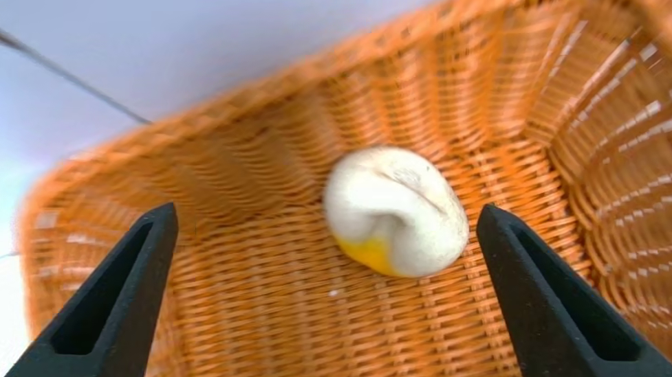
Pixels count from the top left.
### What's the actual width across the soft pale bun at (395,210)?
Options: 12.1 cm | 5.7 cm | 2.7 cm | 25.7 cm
5.7 cm

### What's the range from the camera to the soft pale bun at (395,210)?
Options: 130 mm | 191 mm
191 mm

